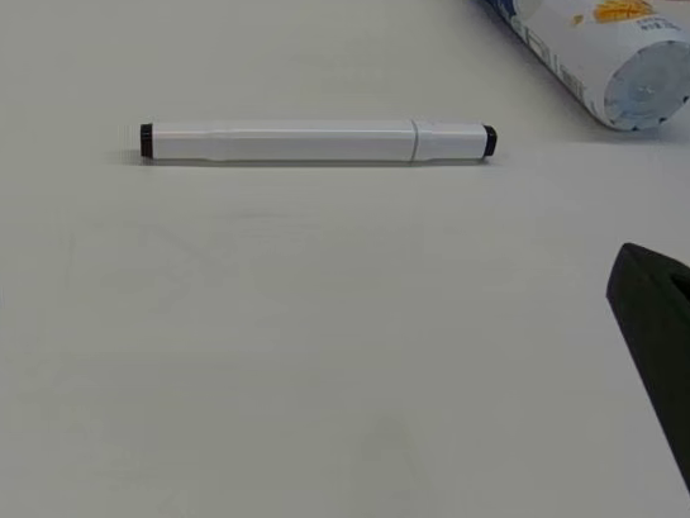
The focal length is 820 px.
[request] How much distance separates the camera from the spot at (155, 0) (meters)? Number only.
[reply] 0.469
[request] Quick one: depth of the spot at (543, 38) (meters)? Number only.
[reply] 0.425
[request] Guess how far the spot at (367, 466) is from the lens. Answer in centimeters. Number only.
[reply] 22.3
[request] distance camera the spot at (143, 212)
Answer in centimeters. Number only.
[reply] 30.5
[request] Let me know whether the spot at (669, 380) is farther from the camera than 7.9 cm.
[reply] Yep
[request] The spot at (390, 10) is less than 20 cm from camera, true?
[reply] Nope
